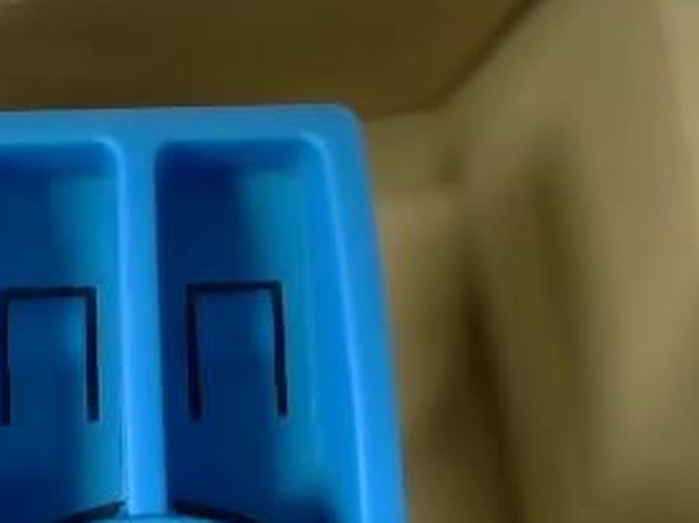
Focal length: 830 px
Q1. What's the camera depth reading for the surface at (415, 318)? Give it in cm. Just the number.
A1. 21.5

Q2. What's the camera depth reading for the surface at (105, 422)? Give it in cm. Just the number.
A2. 8.3

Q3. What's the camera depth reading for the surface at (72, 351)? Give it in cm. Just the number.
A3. 8.5

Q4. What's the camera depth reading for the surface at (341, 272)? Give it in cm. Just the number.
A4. 8.9

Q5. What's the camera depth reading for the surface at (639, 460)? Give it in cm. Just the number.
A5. 21.9

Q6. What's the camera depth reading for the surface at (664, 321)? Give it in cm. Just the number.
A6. 22.4

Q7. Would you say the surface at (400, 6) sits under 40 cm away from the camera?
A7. Yes

